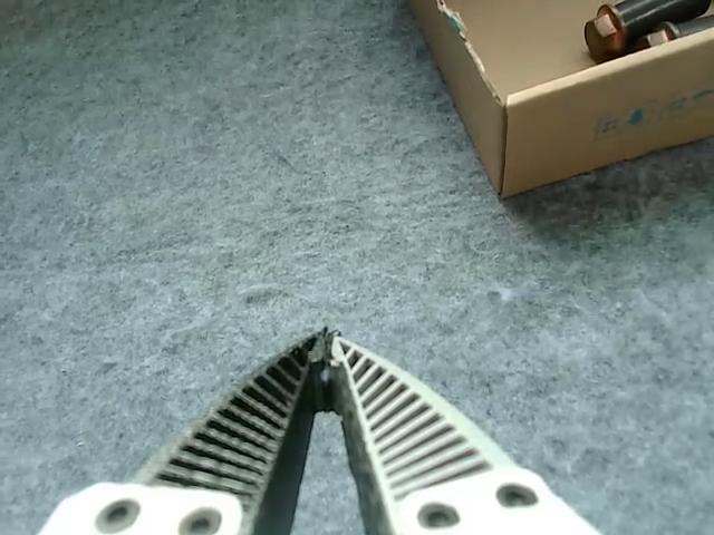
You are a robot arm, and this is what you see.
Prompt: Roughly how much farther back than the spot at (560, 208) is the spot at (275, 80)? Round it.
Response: roughly 7 centimetres

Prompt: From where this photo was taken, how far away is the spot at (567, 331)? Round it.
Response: roughly 17 centimetres

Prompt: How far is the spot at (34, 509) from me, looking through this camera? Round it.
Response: roughly 18 centimetres

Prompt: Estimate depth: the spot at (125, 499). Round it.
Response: roughly 7 centimetres

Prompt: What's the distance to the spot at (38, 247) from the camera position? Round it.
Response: roughly 24 centimetres

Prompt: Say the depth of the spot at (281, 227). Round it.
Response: roughly 21 centimetres

